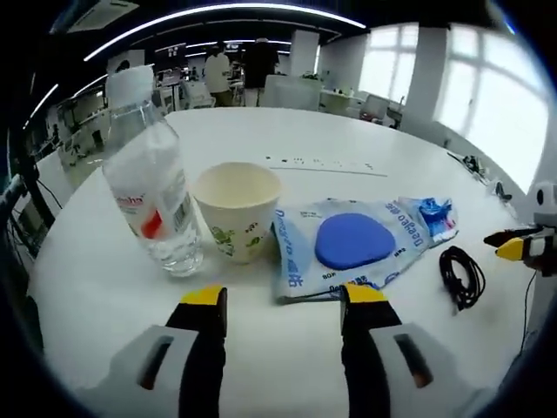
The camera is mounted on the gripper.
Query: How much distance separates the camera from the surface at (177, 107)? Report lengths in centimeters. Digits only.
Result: 255.6
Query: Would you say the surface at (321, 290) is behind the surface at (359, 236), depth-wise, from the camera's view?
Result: No
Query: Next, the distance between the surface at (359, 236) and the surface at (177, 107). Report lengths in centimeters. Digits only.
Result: 360.0
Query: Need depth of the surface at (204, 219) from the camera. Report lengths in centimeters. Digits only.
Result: 14.0
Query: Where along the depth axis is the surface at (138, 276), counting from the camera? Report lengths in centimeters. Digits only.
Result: 14.1
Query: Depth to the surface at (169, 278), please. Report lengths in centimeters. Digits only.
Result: 15.0
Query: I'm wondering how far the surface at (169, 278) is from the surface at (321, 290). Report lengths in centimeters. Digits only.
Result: 15.1
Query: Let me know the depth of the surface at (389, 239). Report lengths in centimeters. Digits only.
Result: 20.7
